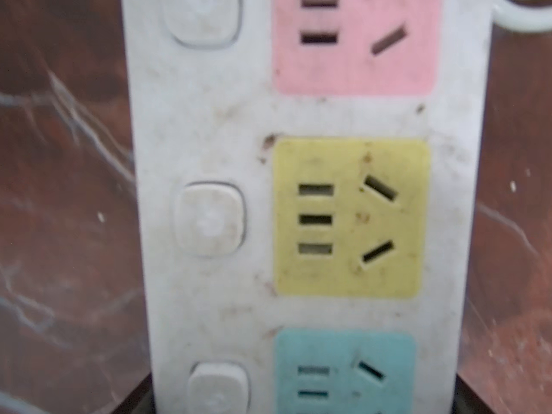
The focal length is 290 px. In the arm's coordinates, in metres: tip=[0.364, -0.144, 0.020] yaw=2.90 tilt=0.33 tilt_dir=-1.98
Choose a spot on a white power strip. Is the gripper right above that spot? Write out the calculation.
White power strip: pixel (308, 68)
Where the gripper would land: (300, 355)
Gap right in the image ≈ -0.001 m
Gap up in the image ≈ 0.082 m
Image right, in the arm's axes = (cos(yaw), sin(yaw)) = (cos(2.90), sin(2.90)) = (-0.971, 0.239)
Image up, in the arm's axes = (-sin(yaw), cos(yaw)) = (-0.239, -0.971)
Move = gap right · image right + gap up · image up = -0.001 · (-0.971, 0.239) + 0.082 · (-0.239, -0.971) = (-0.019, -0.080) m
New position = tip + move = (0.364, -0.144) + (-0.019, -0.080) = (0.345, -0.224) m
Distance to move = √((-0.019)² + (-0.080)²) = 0.082 m
Lined up (within 0.02 m)? 0.082 ≥ 0.02, so no
